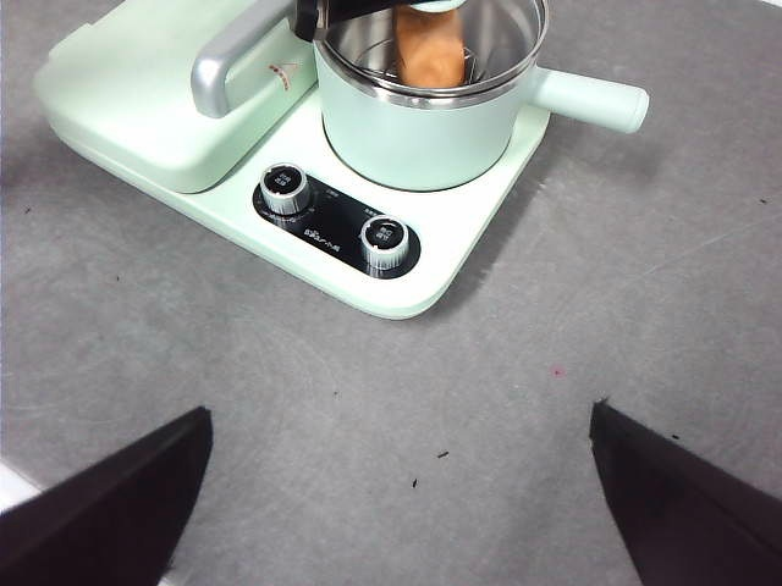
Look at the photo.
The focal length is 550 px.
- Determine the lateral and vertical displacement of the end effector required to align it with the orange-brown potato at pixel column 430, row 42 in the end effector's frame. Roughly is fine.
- Shift 2 centimeters right and 9 centimeters up.
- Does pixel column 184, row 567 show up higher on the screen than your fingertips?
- No.
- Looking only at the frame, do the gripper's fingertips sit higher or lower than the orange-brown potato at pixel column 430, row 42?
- In the frame, the gripper's fingertips appear lower than the orange-brown potato at pixel column 430, row 42.
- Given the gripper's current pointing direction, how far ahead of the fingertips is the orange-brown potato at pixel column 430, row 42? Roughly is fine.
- Looks like 31 centimeters.
